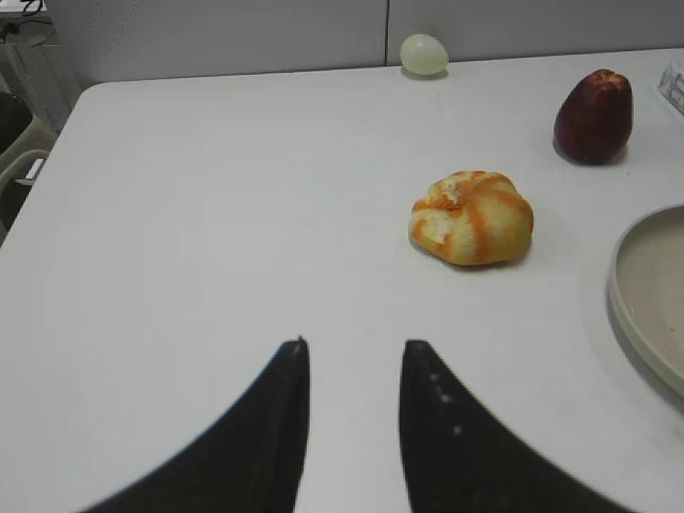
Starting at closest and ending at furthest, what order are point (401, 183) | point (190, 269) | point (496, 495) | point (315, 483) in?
point (496, 495), point (315, 483), point (190, 269), point (401, 183)

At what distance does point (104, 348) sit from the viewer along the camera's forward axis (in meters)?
0.381

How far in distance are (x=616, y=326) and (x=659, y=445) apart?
0.275 ft

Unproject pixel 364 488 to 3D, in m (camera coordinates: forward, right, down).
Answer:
(0.307, 0.013, 0.145)

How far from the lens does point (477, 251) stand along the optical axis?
39.9cm

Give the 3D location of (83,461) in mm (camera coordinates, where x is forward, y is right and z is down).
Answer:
(327, -159, 137)

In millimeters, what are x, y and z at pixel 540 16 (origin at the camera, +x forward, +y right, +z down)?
(637, 238, -267)

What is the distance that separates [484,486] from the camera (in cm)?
6.8

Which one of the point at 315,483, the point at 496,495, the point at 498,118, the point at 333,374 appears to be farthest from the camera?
the point at 498,118

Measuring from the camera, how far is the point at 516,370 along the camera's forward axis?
13.94 inches

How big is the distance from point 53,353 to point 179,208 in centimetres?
15.9

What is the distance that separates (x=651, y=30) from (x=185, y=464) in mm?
771

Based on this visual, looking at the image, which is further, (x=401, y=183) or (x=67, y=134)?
(x=67, y=134)

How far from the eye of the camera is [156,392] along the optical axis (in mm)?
354

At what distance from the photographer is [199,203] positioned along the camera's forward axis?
48.6 cm

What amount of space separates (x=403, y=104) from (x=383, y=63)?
101 millimetres

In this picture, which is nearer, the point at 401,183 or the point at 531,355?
the point at 531,355

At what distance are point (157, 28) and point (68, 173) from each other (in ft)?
0.675

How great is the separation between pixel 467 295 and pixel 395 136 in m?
0.217

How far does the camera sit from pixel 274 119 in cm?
58.3

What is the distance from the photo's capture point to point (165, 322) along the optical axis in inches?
15.50

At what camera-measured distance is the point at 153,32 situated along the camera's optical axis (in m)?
0.614

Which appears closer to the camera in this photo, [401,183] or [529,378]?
[529,378]
